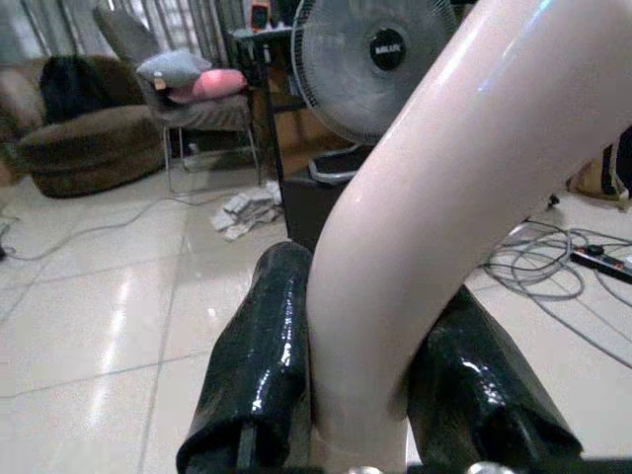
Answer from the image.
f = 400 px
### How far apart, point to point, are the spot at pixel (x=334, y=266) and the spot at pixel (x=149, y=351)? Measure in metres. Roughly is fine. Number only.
1.07

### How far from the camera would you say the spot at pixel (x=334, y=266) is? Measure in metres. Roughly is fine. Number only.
0.06

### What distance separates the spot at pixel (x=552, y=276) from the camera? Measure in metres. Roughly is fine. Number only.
1.05

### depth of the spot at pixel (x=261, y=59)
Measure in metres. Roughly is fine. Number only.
1.13

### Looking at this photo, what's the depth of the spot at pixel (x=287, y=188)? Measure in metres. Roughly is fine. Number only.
1.13

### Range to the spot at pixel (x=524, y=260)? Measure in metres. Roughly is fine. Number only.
1.11

